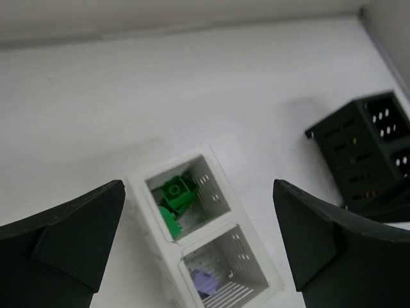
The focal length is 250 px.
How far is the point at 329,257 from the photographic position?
82 mm

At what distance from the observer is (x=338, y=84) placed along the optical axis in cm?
60.1

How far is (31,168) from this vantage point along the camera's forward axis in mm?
362

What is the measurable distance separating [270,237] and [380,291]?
1.276 feet

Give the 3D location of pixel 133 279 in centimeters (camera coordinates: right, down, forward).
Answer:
(-10.4, 17.3, 35.4)

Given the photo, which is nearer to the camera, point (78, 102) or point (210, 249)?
point (210, 249)

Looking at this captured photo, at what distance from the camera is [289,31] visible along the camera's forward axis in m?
0.613

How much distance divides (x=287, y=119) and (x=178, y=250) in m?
0.374

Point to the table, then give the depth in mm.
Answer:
[128,96], 440 mm

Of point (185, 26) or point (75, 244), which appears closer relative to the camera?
point (75, 244)

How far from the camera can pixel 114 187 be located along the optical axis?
0.137m

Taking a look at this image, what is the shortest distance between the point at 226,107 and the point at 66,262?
1.414 ft

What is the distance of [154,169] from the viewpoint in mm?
279

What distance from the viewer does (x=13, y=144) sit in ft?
1.199

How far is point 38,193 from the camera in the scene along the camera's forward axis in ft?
1.162

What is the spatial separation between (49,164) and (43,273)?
346 mm

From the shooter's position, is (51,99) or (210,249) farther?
(51,99)

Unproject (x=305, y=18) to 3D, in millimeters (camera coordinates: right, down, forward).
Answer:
(257, -363, 648)

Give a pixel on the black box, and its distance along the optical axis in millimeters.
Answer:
(358,151), 422 millimeters
